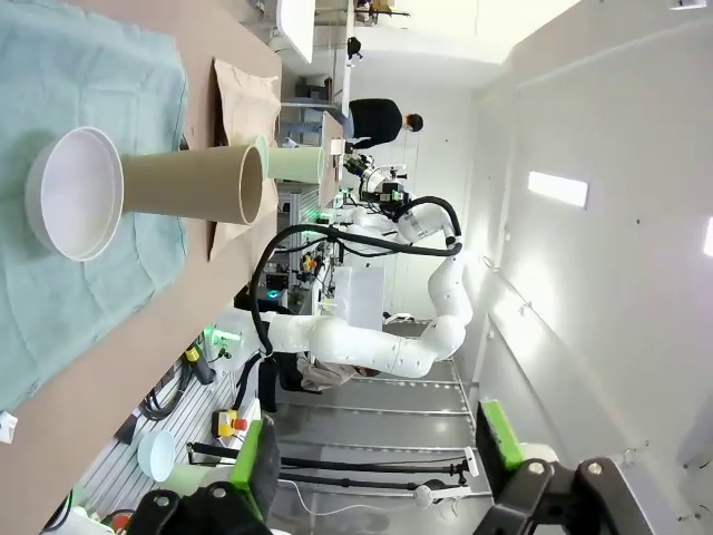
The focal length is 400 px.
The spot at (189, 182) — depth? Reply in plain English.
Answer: The estimated depth of the spot at (189, 182) from the camera is 0.397 m.
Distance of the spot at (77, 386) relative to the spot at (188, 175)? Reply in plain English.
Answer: The straight-line distance between the spot at (188, 175) and the spot at (77, 386) is 0.280 m.
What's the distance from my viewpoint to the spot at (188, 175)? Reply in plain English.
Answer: In this image, the depth of the spot at (188, 175) is roughly 0.396 m.
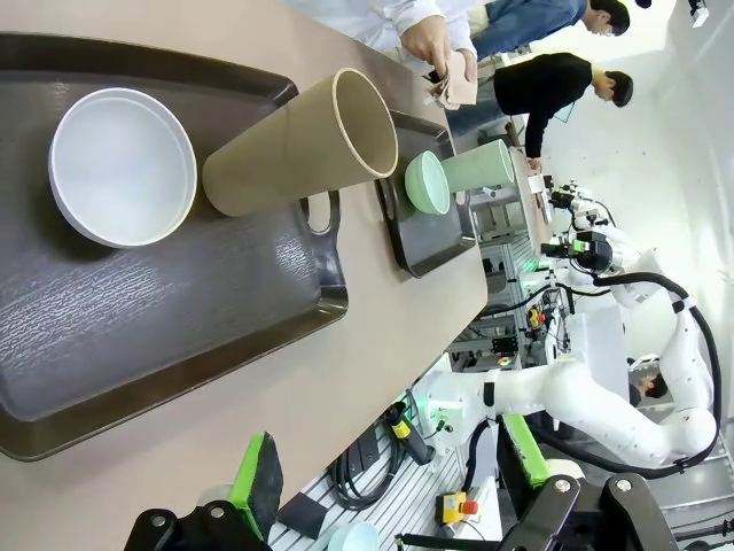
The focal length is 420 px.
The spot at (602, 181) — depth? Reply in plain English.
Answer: The estimated depth of the spot at (602, 181) from the camera is 4.630 m.
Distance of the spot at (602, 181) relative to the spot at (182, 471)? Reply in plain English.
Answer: The straight-line distance between the spot at (182, 471) and the spot at (602, 181) is 5.611 m.
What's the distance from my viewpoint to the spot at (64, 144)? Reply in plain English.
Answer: In this image, the depth of the spot at (64, 144) is roughly 0.234 m.
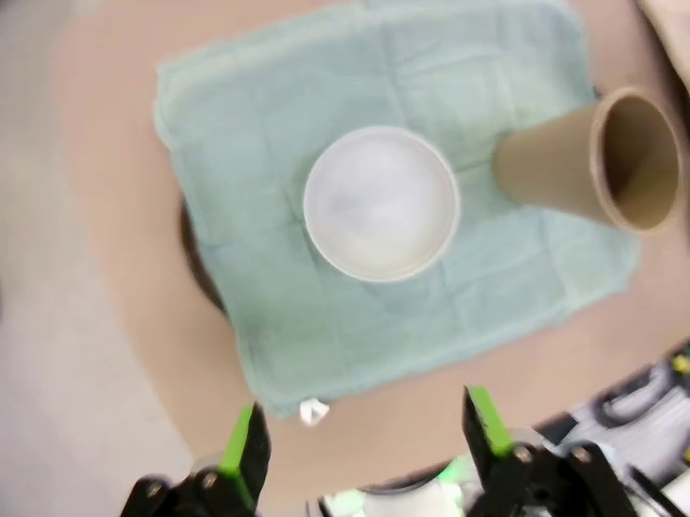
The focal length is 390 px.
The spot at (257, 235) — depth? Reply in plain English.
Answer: The estimated depth of the spot at (257, 235) from the camera is 0.326 m.
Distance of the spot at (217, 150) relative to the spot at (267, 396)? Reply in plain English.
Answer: The straight-line distance between the spot at (267, 396) and the spot at (217, 150) is 0.231 m.
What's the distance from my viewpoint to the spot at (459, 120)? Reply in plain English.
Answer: In this image, the depth of the spot at (459, 120) is roughly 0.323 m.
